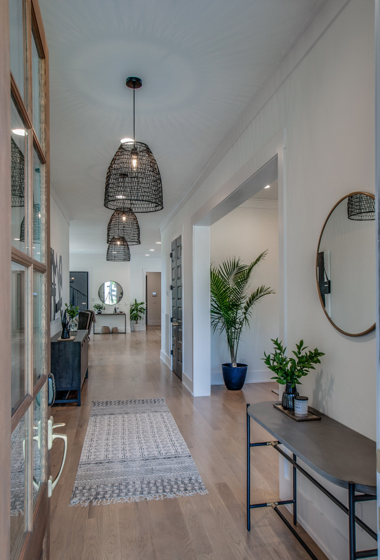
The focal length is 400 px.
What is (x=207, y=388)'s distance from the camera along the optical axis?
5246mm

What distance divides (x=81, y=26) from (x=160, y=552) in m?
2.78

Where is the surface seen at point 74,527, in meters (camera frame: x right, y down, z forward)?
(-0.65, 1.41, 2.29)

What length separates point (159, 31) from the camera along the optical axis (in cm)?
219

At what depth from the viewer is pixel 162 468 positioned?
10.00ft

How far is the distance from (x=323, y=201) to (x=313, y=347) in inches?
30.3

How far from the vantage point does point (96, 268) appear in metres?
13.9

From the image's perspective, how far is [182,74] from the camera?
2.62m

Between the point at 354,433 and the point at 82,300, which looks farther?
the point at 82,300

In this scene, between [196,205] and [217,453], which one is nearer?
[217,453]

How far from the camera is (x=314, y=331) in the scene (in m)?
2.15

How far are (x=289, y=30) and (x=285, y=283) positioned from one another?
1403mm

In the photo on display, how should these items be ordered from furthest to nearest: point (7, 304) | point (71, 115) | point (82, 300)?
point (82, 300) > point (71, 115) > point (7, 304)

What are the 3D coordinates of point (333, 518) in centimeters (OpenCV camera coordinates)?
(70, 117, 197)

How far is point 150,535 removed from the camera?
222 centimetres

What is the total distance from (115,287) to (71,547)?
1221 centimetres

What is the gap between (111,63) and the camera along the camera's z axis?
97.4 inches

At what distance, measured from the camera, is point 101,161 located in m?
4.33

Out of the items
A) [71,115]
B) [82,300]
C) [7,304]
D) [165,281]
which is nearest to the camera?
[7,304]

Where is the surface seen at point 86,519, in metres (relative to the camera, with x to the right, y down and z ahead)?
(-0.61, 1.41, 2.38)

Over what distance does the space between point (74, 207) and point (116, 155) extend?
4113mm

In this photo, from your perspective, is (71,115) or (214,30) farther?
(71,115)

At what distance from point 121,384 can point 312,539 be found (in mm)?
4166
